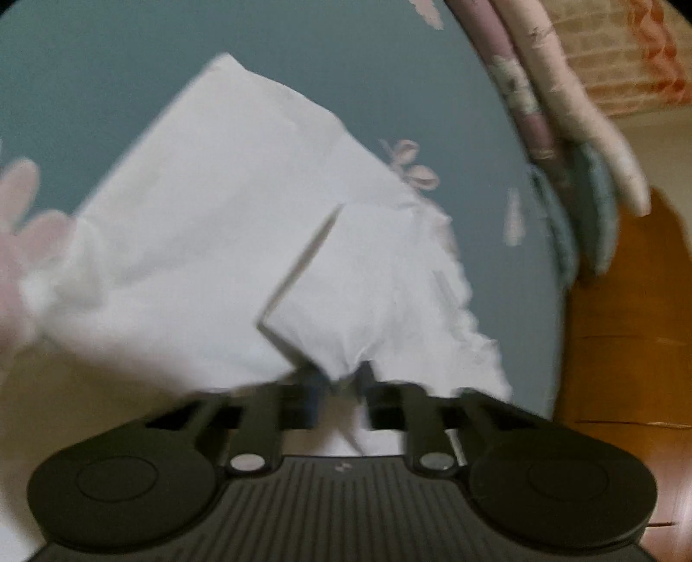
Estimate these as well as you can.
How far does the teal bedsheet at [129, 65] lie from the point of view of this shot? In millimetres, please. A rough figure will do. 98 millimeters.
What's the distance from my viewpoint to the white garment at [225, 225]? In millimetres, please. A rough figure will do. 134 millimeters.
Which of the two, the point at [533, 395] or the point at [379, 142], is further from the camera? The point at [533, 395].
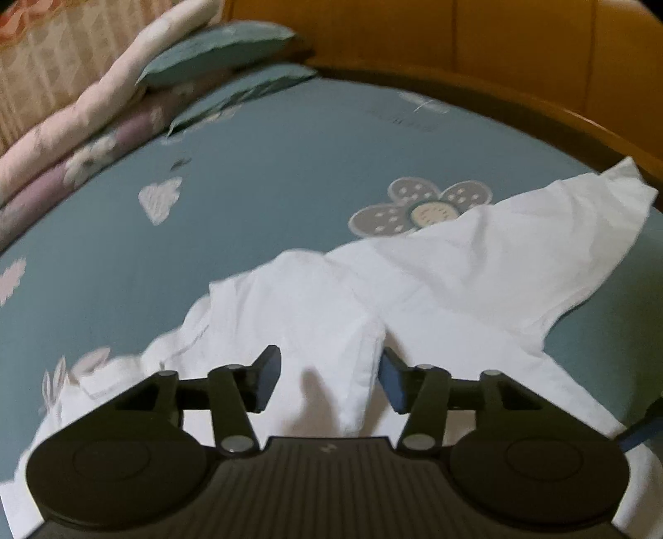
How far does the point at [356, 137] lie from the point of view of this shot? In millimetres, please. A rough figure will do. 433 millimeters.
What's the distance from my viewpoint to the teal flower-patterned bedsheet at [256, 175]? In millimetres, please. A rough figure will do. 399 millimeters.
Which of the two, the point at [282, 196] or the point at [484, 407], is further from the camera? The point at [282, 196].
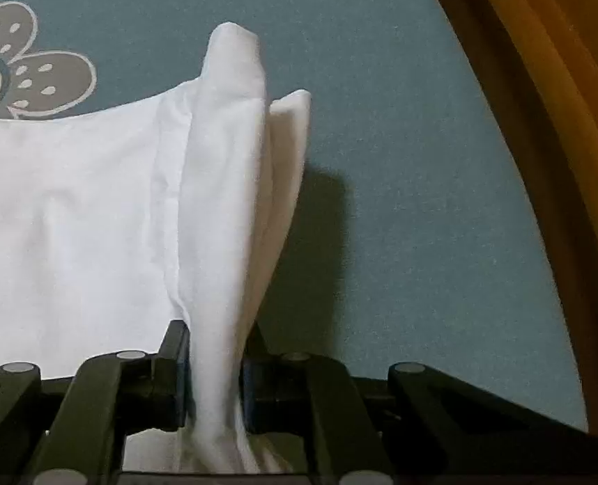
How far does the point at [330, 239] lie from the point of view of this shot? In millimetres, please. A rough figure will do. 259 millimeters.
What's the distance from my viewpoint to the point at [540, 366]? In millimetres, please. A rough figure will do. 255 millimeters.
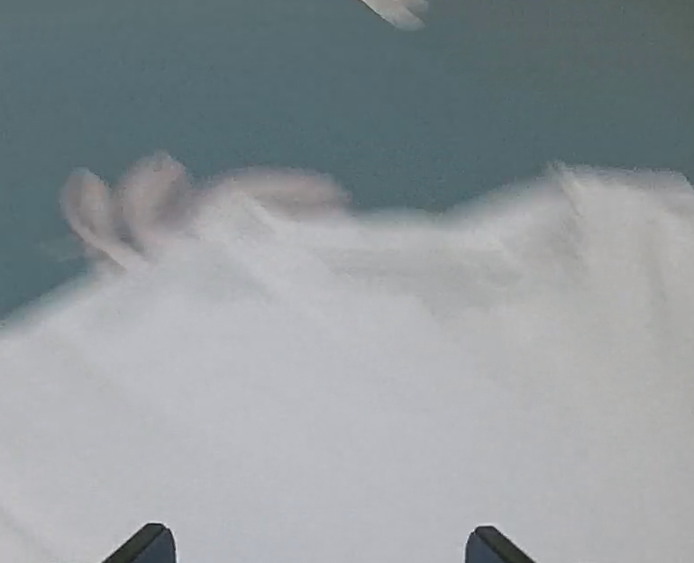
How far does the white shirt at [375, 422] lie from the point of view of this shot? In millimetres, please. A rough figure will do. 222 millimeters.
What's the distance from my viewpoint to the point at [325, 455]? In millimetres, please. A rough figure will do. 209 millimeters.
